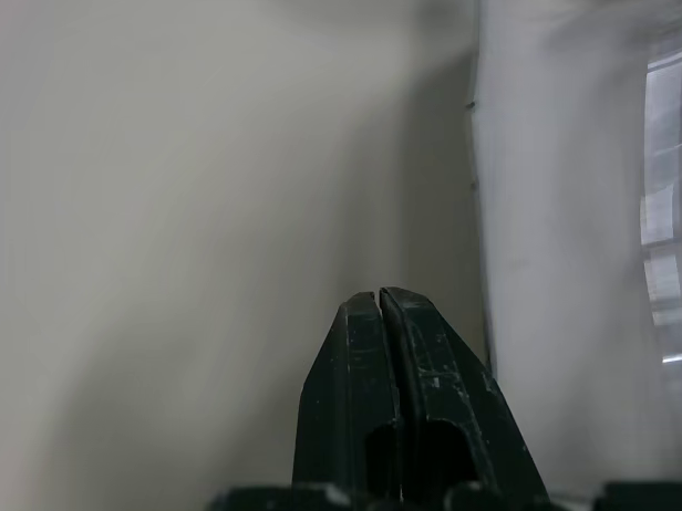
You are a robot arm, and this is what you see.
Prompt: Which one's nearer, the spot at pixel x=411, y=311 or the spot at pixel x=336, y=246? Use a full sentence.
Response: Checking the spot at pixel x=411, y=311 against the spot at pixel x=336, y=246, the one with less depth is the spot at pixel x=411, y=311.

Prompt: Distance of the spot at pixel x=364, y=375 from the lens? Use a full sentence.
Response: The distance between the lens and the spot at pixel x=364, y=375 is 6.6 cm.

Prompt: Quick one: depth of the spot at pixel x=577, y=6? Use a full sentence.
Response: The spot at pixel x=577, y=6 has a depth from the camera of 14.1 cm.

